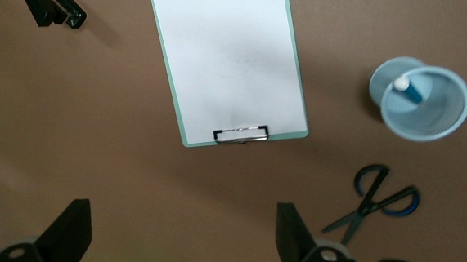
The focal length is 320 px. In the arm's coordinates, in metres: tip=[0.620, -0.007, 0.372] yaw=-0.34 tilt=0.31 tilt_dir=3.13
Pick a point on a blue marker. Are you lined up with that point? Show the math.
Blue marker: at (401, 86)
Where the gripper would land: (265, 83)
Error right in the image ~ 0.163 m
Error up in the image ~ 0.026 m
Image right, in the arm's axes = (cos(yaw), sin(yaw)) = (cos(-0.34), sin(-0.34)) = (0.943, -0.333)
Image up, in the arm's axes = (-sin(yaw), cos(yaw)) = (0.333, 0.943)
Move = error right * image right + error up * image up = 0.163 * (0.943, -0.333) + 0.026 * (0.333, 0.943) = (0.162, -0.030) m
Target = tip + move = (0.620, -0.007) + (0.162, -0.030) = (0.782, -0.037) m
Length of the move = sqrt(0.162**2 + (-0.030)**2) = 0.165 m
Lined up (within 0.02 m)? 0.165 >= 0.02, so no
